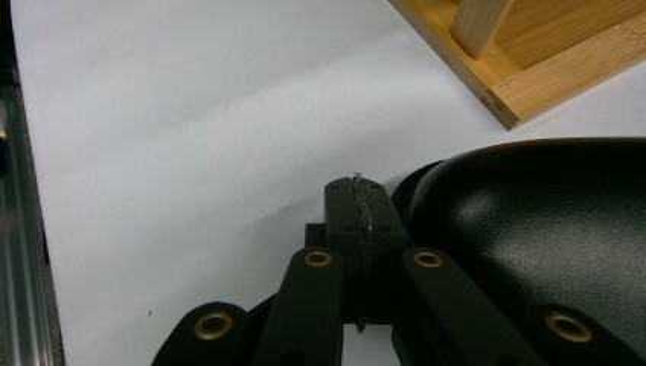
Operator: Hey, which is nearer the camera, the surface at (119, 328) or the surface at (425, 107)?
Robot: surface at (119, 328)
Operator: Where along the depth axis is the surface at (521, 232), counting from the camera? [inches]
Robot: 2.8
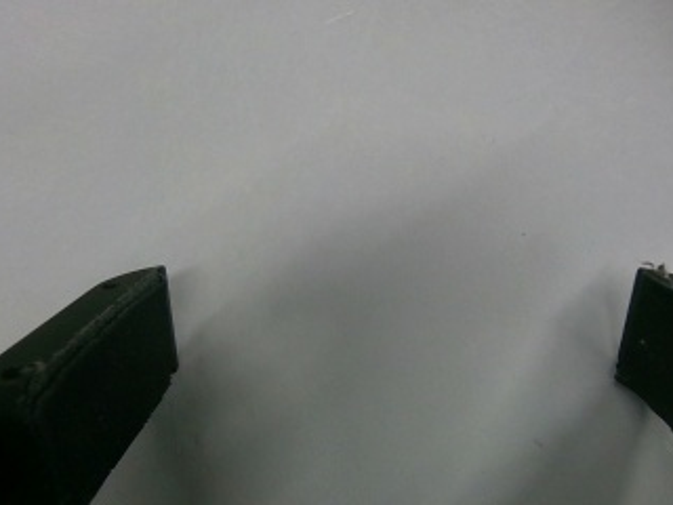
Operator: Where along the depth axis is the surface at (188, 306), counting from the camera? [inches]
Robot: 4.5
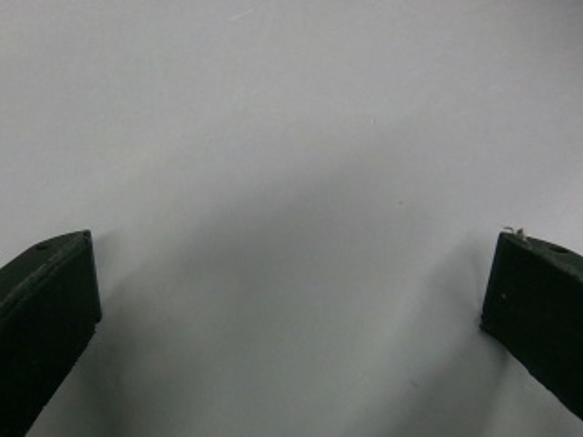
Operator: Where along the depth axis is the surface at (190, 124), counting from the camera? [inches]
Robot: 5.1
